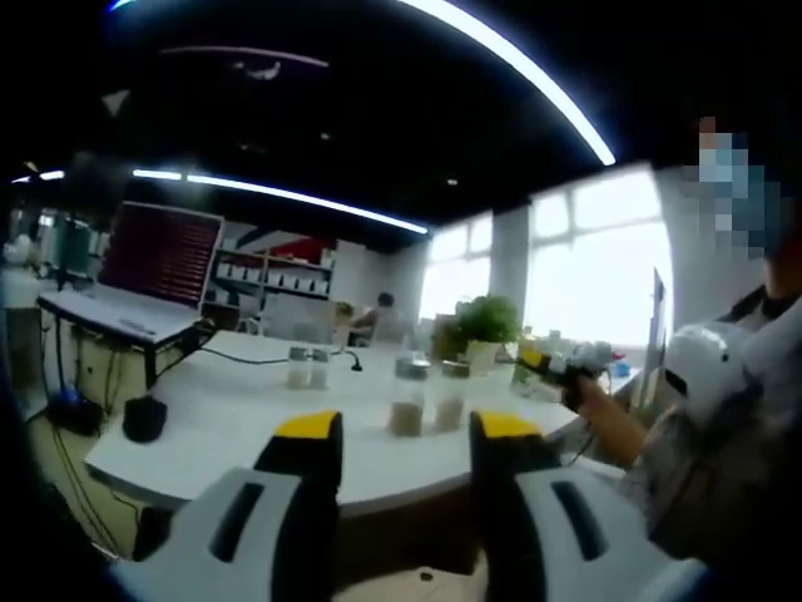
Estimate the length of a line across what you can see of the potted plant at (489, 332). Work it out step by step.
Actual span ~ 27.9 cm
Edges: (462, 340), (517, 325)
Apparent span = sqrt((517 - 462)**2 + (340 - 325)**2) = 57 px
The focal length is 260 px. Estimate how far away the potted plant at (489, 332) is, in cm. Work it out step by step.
Depth = focal length * actual span / apparent span = 260 * 27.9 / 57 = 127.3 cm
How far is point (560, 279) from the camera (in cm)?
252.2
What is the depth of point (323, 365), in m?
0.567
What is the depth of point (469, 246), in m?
3.995
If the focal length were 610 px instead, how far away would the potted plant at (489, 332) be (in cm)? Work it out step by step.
Depth = focal length * actual span / apparent span = 610 * 27.9 / 57 = 298.6 cm
